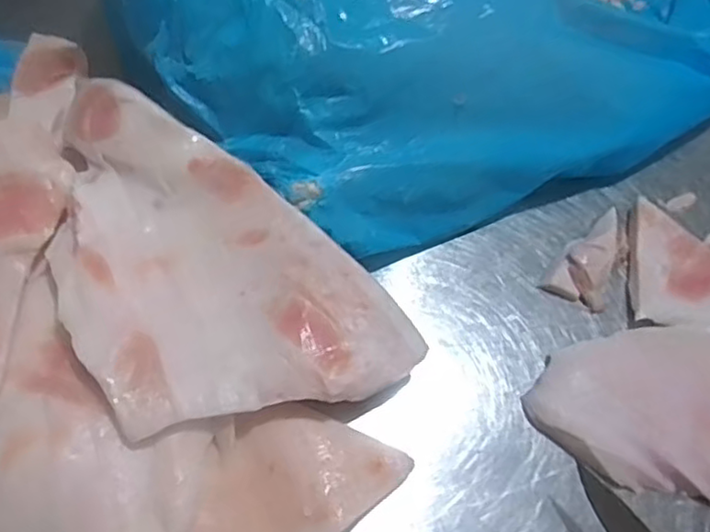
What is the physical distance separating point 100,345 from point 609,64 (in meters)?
0.532

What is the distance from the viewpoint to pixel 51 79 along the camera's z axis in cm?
62.9

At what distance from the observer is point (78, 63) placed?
0.642m

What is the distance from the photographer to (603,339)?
23.41 inches

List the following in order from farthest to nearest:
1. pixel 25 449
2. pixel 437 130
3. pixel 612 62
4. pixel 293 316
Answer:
pixel 612 62
pixel 437 130
pixel 293 316
pixel 25 449

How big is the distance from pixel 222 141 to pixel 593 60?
360 mm

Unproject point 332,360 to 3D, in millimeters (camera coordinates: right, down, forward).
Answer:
(-19, 76, 521)

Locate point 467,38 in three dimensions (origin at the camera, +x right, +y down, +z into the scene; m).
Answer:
(0.096, -0.198, 0.596)

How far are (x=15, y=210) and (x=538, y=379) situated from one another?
471mm

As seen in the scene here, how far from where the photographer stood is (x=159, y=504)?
466mm

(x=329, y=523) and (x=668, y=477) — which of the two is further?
(x=668, y=477)

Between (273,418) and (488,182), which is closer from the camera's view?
(273,418)

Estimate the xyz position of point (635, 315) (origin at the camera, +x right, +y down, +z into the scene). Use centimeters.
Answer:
(25.4, 4.6, 62.5)

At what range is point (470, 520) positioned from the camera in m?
0.533

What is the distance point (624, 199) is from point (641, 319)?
0.442 feet

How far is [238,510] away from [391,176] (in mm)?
308

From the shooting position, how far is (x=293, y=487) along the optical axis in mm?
504

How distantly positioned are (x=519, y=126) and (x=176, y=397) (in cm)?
39.6

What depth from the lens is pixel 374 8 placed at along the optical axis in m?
0.581

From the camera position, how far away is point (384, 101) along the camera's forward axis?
0.578 metres

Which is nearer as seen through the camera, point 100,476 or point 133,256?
point 100,476

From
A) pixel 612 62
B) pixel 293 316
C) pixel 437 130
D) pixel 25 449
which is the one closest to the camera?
pixel 25 449

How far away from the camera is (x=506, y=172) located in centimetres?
64.0
